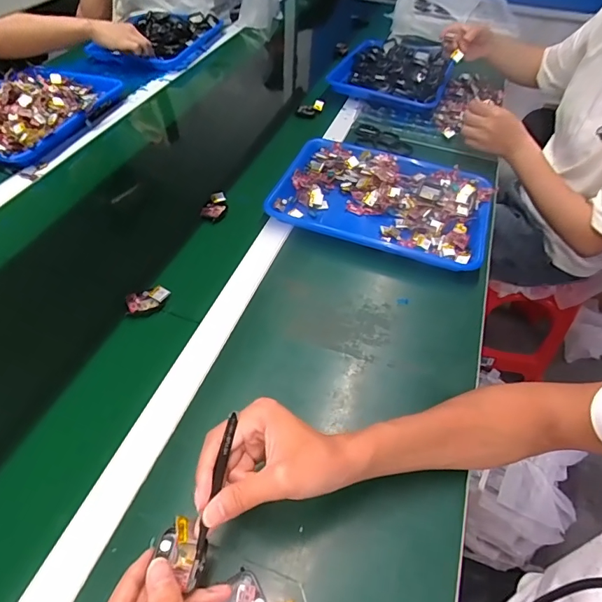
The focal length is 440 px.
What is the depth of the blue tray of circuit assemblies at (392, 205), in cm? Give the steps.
Edge pixels: (284, 173), (488, 230)
Real span across the line of sight ≈ 35.0 cm
Apparent span = √((488 - 284)² + (230 - 173)²) = 212 px
Distance from the camera = focal length · real span / apparent span = 440 · 35.0 / 212 = 72.6 cm
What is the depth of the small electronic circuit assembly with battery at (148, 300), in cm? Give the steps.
Edge pixels: (126, 306), (170, 292)
Real span across the line of sight ≈ 6.0 cm
Apparent span = √((170 - 126)² + (306 - 292)²) = 46 px
Distance from the camera = focal length · real span / apparent span = 440 · 6.0 / 46 = 57.4 cm
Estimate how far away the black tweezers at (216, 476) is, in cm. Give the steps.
Edge pixels: (233, 412), (198, 559)
Real span across the line of sight ≈ 11.5 cm
Apparent span = √((233 - 198)² + (559 - 412)²) = 151 px
Distance from the camera = focal length · real span / apparent span = 440 · 11.5 / 151 = 33.5 cm
